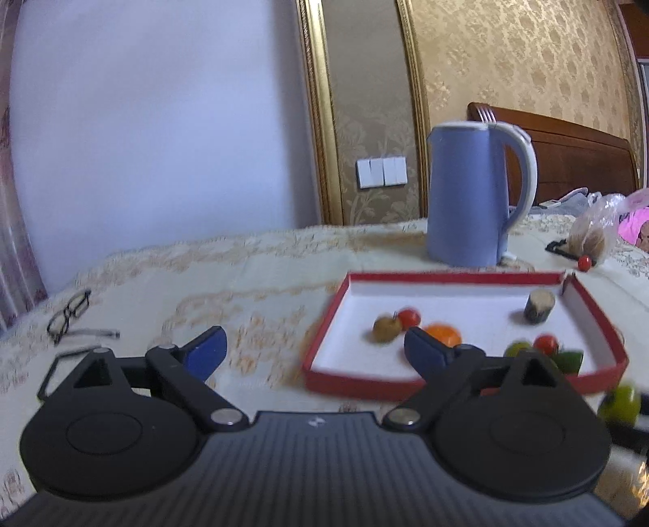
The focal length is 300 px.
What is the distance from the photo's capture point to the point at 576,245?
0.40 m

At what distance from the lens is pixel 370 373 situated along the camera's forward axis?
269 mm

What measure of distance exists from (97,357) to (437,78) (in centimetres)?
122.4

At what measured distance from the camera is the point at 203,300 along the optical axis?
1.469ft

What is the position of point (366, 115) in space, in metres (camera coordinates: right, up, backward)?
(0.163, 0.456, -0.895)

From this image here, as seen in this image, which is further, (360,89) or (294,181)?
(294,181)

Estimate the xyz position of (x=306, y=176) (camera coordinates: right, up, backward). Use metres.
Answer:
(-0.033, 0.275, -1.012)

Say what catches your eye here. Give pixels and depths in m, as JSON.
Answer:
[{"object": "small red tomato", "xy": [408, 317], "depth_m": 0.309}, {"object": "brownish fruit", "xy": [386, 328], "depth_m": 0.299}]

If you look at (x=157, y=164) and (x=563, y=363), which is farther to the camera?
(x=157, y=164)

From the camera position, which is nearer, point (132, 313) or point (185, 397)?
point (185, 397)

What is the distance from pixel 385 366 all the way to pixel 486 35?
1405 millimetres

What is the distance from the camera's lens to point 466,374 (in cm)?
7.8

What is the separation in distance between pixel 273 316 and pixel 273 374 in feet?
0.36

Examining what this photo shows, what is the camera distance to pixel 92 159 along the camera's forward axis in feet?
2.72

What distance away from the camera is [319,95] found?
83.2 centimetres

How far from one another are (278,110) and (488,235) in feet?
2.57

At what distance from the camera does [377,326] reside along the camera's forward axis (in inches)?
12.03

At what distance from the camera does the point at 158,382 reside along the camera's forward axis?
7.9 centimetres
